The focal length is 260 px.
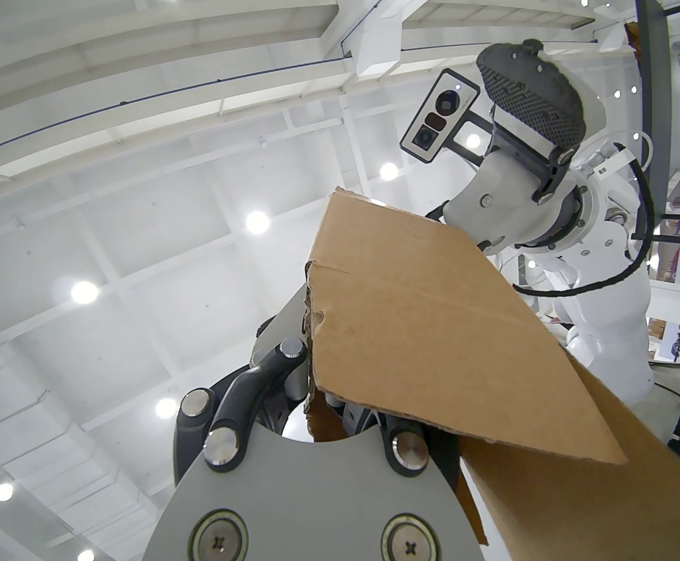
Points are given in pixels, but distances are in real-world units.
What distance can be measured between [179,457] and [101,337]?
503.1 centimetres

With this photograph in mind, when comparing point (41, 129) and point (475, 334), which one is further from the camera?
point (41, 129)

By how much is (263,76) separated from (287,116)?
61.5cm

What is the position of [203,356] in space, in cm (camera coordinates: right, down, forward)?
(-193.5, 129.6, 422.6)

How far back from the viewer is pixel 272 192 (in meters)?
3.728

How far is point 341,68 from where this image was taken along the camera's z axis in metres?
3.103

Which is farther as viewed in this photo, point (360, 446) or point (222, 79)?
point (222, 79)

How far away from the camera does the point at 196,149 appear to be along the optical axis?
3354 millimetres

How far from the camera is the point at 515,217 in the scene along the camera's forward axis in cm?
14.5

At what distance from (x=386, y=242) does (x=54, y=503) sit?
5841 millimetres

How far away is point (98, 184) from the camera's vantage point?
125.90 inches

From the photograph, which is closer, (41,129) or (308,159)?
(41,129)

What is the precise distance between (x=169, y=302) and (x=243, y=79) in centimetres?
315.5

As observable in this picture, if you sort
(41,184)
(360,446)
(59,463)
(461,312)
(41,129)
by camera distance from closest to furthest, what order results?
(360,446), (461,312), (41,129), (41,184), (59,463)

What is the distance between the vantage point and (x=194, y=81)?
300.1cm

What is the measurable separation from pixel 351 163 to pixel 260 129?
135.6cm

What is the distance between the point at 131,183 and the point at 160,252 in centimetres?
95.6

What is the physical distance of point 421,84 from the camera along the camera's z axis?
3.705 metres

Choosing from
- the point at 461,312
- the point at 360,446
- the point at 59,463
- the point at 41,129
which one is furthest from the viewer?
the point at 59,463

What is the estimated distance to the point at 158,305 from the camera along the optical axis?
12.626 ft

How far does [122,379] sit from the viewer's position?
159.96 inches

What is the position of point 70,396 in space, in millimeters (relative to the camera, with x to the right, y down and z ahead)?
(-3908, 1864, 3900)

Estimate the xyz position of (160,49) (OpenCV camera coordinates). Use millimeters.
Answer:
(-1745, -2493, 2642)
